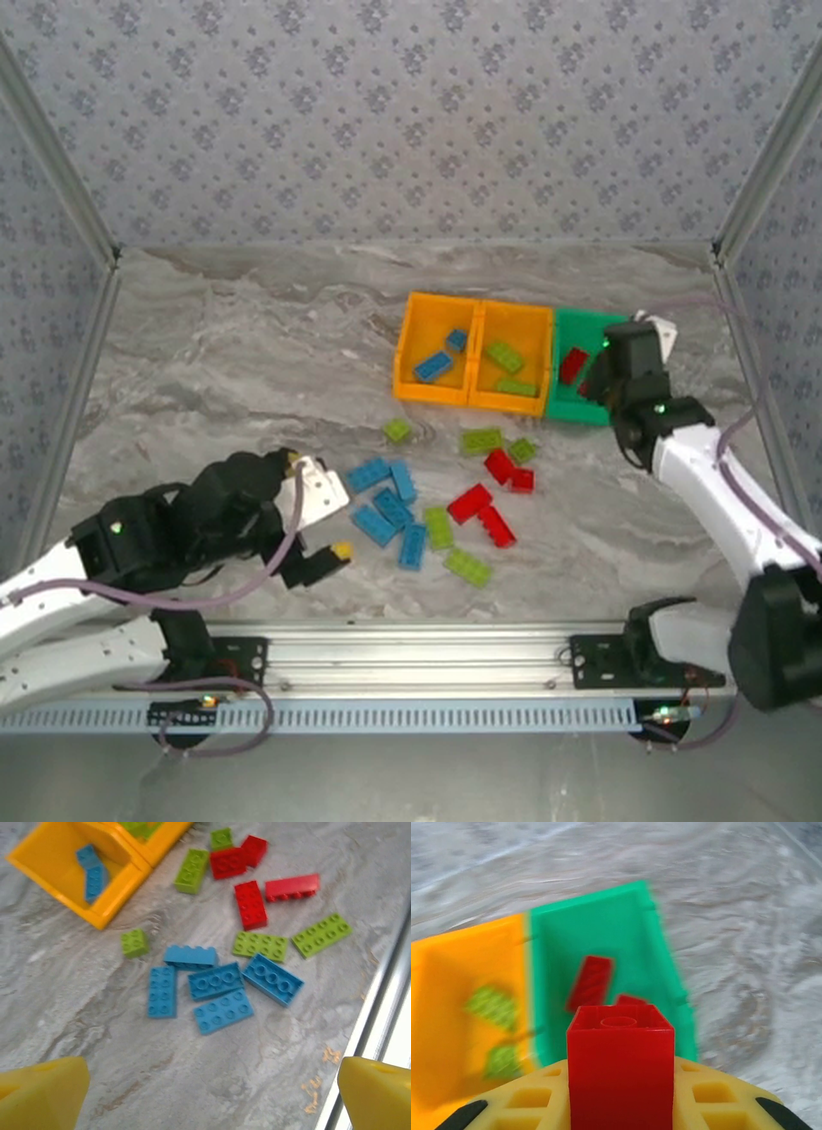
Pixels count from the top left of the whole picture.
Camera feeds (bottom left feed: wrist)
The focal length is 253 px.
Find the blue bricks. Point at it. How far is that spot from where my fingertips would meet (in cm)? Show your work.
Where the fingertips would meet: pixel (212, 1071), depth ≈ 9.3 cm
Blue bricks: pixel (215, 989), depth ≈ 30.1 cm
Ahead = object depth − fingertip depth = 30.1 − 9.3 = 20.8 cm
Right of the fingertips ≈ 0.7 cm
Down from the fingertips ≈ -2.0 cm
Total distance = √(ahead² + right² + down²) = √(20.8² + 0.7² + (-2.0)²) = 20.9 cm
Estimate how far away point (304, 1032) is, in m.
0.28
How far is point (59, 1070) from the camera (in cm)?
7.8
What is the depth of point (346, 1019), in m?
0.27
